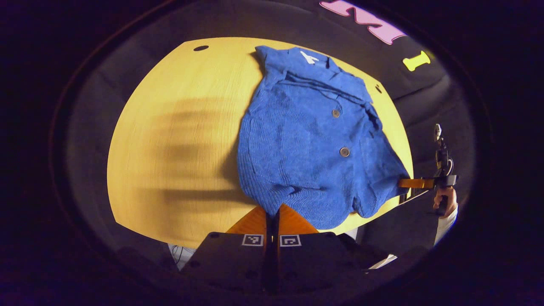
For the point at [210, 102] versus the point at [177, 219], the deeper object is the point at [210, 102].
For the point at [344, 102] versus the point at [216, 134], the deeper object is the point at [344, 102].
The distance from the camera to the round yellow table near [178, 140] is 18.7 centimeters.
The distance of the point at [192, 239] from the round yellow table near [178, 140] is about 19.0 centimeters.
The point at [173, 234] is at a depth of 14.8 centimeters.
The picture puts the point at [279, 149] at a depth of 21.9 centimeters.
Seen from the camera, the point at [192, 239] lies at a depth of 15.7 centimeters.
